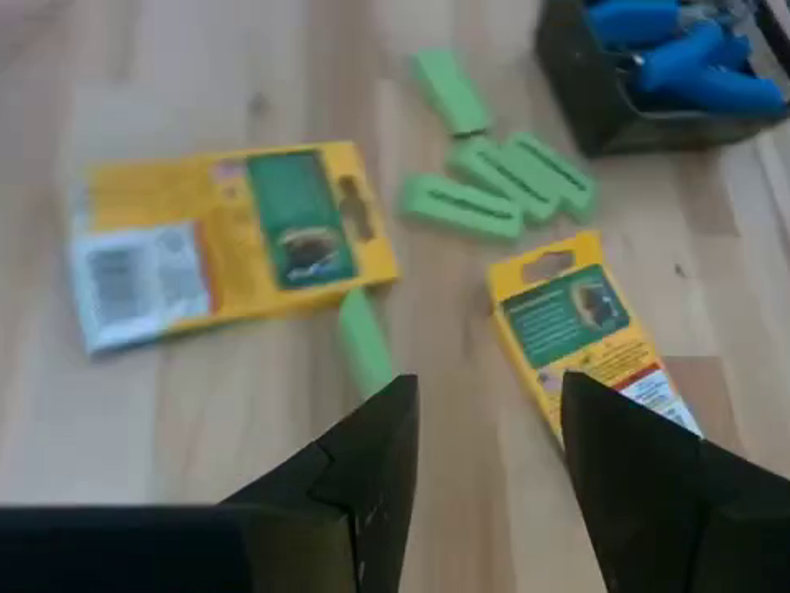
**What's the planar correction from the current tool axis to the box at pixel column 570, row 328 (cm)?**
4.6 right, 4.1 down

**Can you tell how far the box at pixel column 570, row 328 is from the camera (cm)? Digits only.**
24.7

